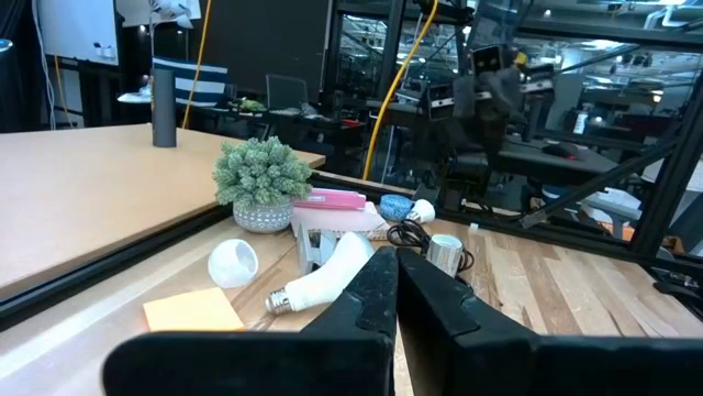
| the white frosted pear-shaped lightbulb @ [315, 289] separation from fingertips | 0.29m |
